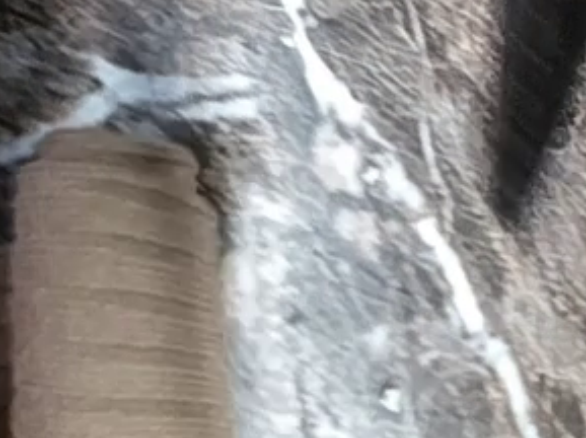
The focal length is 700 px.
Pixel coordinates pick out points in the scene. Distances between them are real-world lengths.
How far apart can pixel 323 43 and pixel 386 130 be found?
0.84 inches

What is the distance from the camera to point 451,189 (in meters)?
0.14

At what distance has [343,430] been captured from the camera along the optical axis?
117 millimetres

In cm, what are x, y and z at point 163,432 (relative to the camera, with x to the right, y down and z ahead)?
(-1.7, 2.9, 9.0)

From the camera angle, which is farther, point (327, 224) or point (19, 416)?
point (327, 224)

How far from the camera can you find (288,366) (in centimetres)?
11.7

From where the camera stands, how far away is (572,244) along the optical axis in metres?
0.15

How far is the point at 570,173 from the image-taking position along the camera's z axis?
0.15 meters

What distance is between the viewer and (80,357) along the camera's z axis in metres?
0.09

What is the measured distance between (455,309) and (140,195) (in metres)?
0.07

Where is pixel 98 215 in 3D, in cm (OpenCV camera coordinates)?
(-2.6, -0.1, 9.3)

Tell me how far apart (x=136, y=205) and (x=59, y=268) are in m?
0.01

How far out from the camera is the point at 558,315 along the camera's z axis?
0.466 feet

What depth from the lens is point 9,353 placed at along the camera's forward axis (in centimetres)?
9.6

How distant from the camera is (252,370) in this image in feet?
0.37

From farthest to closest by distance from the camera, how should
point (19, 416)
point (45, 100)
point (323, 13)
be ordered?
point (323, 13) → point (45, 100) → point (19, 416)

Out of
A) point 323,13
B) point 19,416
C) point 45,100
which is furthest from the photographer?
point 323,13

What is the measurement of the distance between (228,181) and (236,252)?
0.01 metres

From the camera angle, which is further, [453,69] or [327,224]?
[453,69]

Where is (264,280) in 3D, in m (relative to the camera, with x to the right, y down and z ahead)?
(-0.005, 0.011, 0.119)

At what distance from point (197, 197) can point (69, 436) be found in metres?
0.04

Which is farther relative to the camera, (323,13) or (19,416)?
(323,13)
